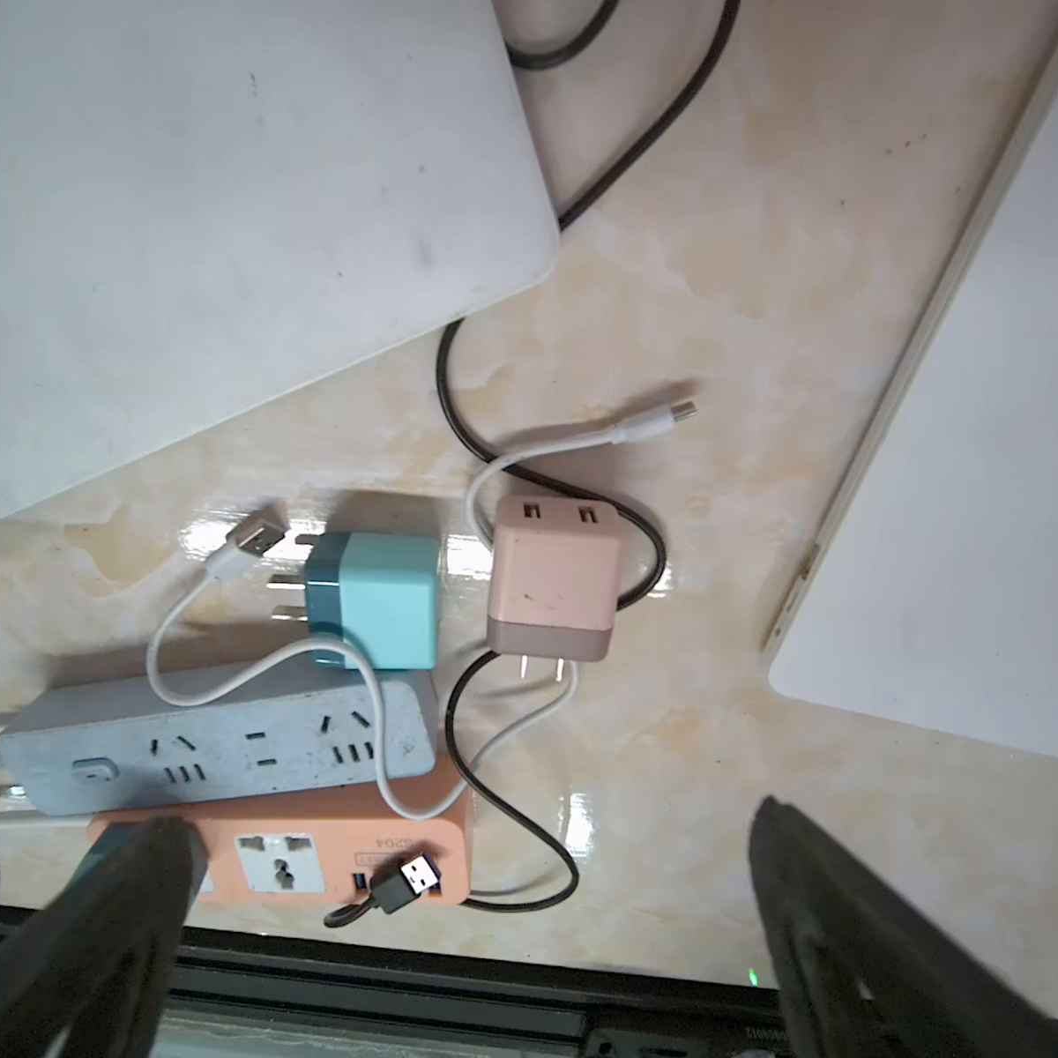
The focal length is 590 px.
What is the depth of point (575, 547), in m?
0.190
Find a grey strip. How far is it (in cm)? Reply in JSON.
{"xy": [228, 742], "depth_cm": 23.0}
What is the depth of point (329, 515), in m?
0.220
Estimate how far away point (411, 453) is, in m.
0.209
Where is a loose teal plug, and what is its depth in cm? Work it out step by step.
Position in the image: (375, 600)
Opposite edges: (304, 599), (440, 606)
Span in the image = √((440 - 304)² + (606 - 599)²) = 136 px
Real span ≈ 4.6 cm
Distance = focal length × real span / span in the image = 590 × 4.6 / 136 = 20.0 cm
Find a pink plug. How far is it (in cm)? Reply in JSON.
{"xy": [550, 575], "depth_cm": 19.4}
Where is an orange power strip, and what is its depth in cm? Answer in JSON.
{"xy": [337, 822], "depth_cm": 23.8}
